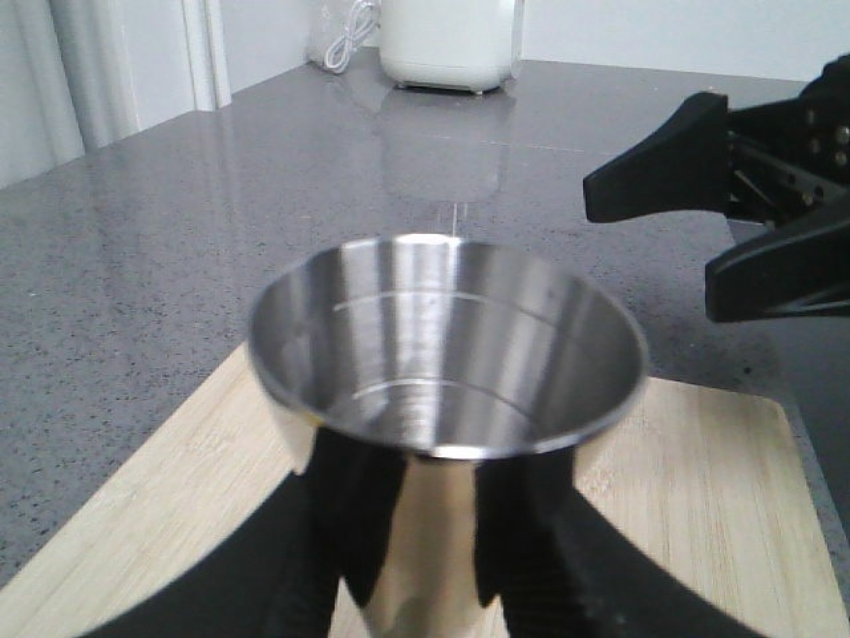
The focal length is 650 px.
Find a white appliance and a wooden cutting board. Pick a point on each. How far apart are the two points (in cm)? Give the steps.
White appliance: at (461, 45), depth ≈ 94.6 cm
Wooden cutting board: at (697, 477), depth ≈ 28.1 cm
Offset in the image plane ≈ 43.7 cm
Depth offset = 94.6 − 28.1 = 66.5 cm
Total distance = √(offset in the image plane² + depth offset²) = √(43.7² + 66.5²) = 79.6 cm
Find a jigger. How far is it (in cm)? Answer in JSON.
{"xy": [444, 366], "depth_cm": 10.1}
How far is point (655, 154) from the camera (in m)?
0.284
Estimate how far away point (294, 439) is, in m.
0.067
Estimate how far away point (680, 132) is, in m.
0.283
